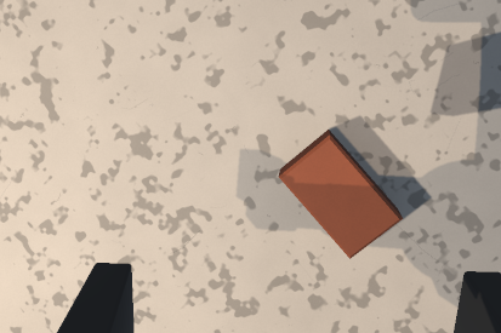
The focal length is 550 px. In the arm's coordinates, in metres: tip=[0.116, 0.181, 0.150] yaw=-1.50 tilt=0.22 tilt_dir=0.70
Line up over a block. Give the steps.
Block: at (340, 194)
Where the gripper would land: (299, 200)
Offset right in the image ≈ 0.016 m
Offset up in the image ≈ 0.004 m
Image right, in the arm's axes = (cos(yaw), sin(yaw)) = (cos(-1.50), sin(-1.50)) = (0.071, -0.997)
Image up, in the arm's axes = (-sin(yaw), cos(yaw)) = (0.997, 0.071)
Move = offset right × image right + offset up × image up = 0.016 × (0.071, -0.997) + 0.004 × (0.997, 0.071) = (0.005, -0.016) m
New position = tip + move = (0.116, 0.181) + (0.005, -0.016) = (0.121, 0.165) m
Distance to move = √(0.005² + (-0.016)²) = 0.017 m
Lined up to begin with (within 0.02 m)? 0.017 < 0.02, so yes
